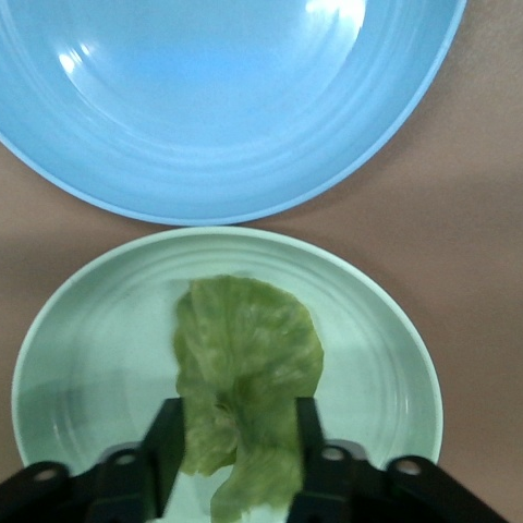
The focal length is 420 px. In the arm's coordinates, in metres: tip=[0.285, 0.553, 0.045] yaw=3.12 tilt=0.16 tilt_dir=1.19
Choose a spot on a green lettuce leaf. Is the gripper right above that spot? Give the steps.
Green lettuce leaf: at (244, 349)
Going straight down, the gripper lands at: (244, 389)
Gap right in the picture: about 0.000 m
Gap up in the picture: about 0.014 m
Picture right, in the arm's axes = (cos(yaw), sin(yaw)) = (cos(3.12), sin(3.12)) = (-1.000, 0.022)
Picture up, in the arm's axes = (-sin(yaw), cos(yaw)) = (-0.022, -1.000)
Move = gap right * picture right + gap up * picture up = 0.000 * (-1.000, 0.022) + 0.014 * (-0.022, -1.000) = (0.000, -0.014) m
New position = tip + move = (0.285, 0.553) + (0.000, -0.014) = (0.285, 0.539) m
Distance to move = sqrt(0.000^2 + (-0.014)^2) = 0.014 m
Lined up (within 0.02 m)? 0.014 < 0.02, so yes
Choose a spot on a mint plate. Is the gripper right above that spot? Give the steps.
Mint plate: at (374, 361)
Going straight down, the gripper lands at: (244, 389)
Gap right in the picture: about 0.059 m
Gap up in the picture: about 0.002 m
Picture right, in the arm's axes = (cos(yaw), sin(yaw)) = (cos(3.12), sin(3.12)) = (-1.000, 0.022)
Picture up, in the arm's axes = (-sin(yaw), cos(yaw)) = (-0.022, -1.000)
Move = gap right * picture right + gap up * picture up = 0.059 * (-1.000, 0.022) + 0.002 * (-0.022, -1.000) = (-0.059, -0.001) m
New position = tip + move = (0.285, 0.553) + (-0.059, -0.001) = (0.226, 0.552) m
Distance to move = sqrt((-0.059)^2 + (-0.001)^2) = 0.059 m
Lined up (within 0.02 m)? 0.059 >= 0.02, so no
